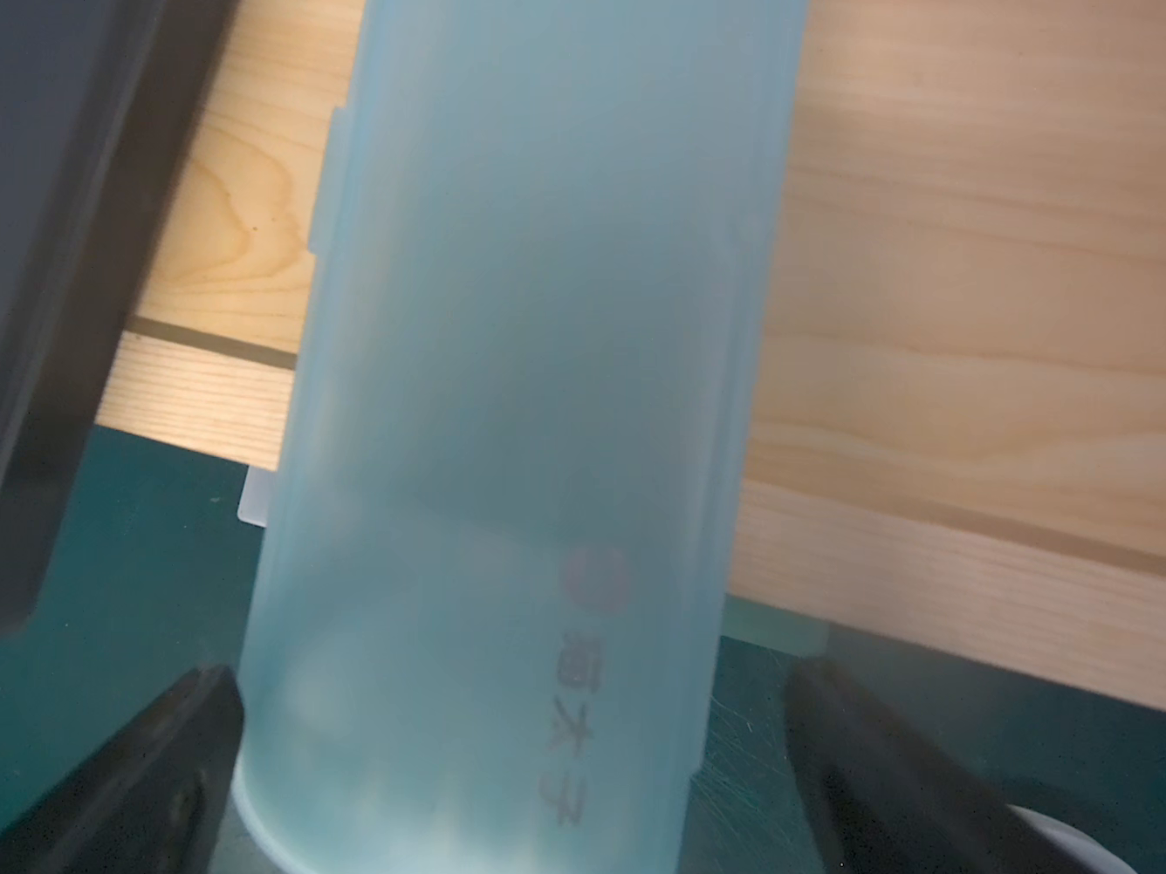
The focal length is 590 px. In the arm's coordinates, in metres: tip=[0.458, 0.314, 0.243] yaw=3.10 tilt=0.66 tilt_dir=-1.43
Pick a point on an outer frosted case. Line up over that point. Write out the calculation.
Outer frosted case: at (487, 606)
Going straight down, the gripper lands at: (504, 711)
Gap right in the image ≈ -0.003 m
Gap up in the image ≈ 0.016 m
Image right, in the arm's axes = (cos(yaw), sin(yaw)) = (cos(3.10), sin(3.10)) = (-0.999, 0.042)
Image up, in the arm's axes = (-sin(yaw), cos(yaw)) = (-0.042, -0.999)
Move = gap right · image right + gap up · image up = -0.003 · (-0.999, 0.042) + 0.016 · (-0.042, -0.999) = (0.002, -0.016) m
Target = tip + move = (0.458, 0.314) + (0.002, -0.016) = (0.460, 0.298) m
Length of the move = √(0.002² + (-0.016)²) = 0.016 m
Lined up already (within 0.02 m)? 0.016 < 0.02, so yes
